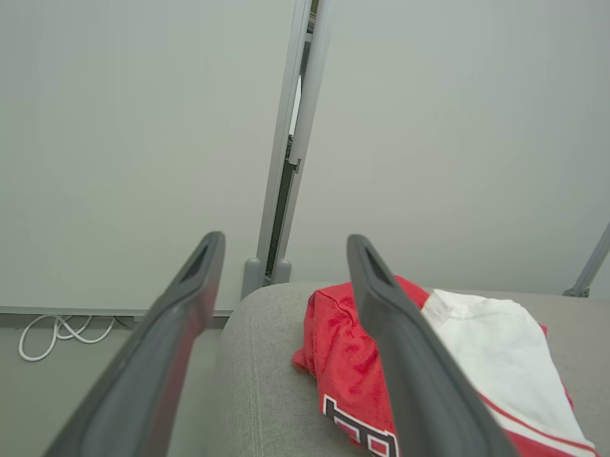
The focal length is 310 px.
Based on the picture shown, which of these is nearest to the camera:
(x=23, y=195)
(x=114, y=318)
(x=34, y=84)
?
(x=34, y=84)

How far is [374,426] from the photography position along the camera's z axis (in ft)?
0.777

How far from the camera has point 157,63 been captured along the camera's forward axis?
55.3 cm

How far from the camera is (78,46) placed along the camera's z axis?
0.510m

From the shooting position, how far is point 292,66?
617 millimetres

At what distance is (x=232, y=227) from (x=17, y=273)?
0.486 m

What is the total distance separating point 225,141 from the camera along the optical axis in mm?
641

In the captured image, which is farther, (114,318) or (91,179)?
(114,318)

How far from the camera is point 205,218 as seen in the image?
2.291ft

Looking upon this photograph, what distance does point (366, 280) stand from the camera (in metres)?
0.087

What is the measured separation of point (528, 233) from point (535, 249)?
82 millimetres

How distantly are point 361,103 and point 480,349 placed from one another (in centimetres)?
55.4

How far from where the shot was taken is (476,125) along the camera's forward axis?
0.764 meters

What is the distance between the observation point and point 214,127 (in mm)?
625

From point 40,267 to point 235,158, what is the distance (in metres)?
0.498

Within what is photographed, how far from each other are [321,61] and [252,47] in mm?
140

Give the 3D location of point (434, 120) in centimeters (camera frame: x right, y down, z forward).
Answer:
(29.9, -25.2, 73.2)

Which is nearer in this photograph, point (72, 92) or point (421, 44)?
point (72, 92)

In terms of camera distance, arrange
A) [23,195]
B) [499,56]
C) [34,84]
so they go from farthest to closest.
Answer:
[499,56], [23,195], [34,84]

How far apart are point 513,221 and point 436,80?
0.499 metres

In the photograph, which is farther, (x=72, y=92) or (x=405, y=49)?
(x=405, y=49)

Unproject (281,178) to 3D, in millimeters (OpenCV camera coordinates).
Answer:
(-56, -115, 707)

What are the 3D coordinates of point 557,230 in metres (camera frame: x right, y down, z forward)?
(0.787, 0.005, 0.987)
